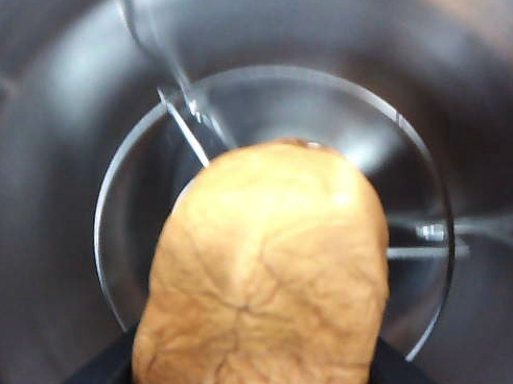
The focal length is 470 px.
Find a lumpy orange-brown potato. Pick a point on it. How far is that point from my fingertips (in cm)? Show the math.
Where the fingertips would meet: at (244, 331), depth ≈ 12.3 cm
Lumpy orange-brown potato: at (263, 313), depth ≈ 7.6 cm
Ahead = object depth − fingertip depth = 7.6 − 12.3 = -4.7 cm
Right of the fingertips ≈ 0.3 cm
Down from the fingertips ≈ -1.4 cm
Distance = √(ahead² + right² + down²) = √((-4.7)² + 0.3² + (-1.4)²) = 4.9 cm
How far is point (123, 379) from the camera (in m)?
0.090
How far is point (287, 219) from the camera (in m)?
0.076
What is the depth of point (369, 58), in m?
0.129
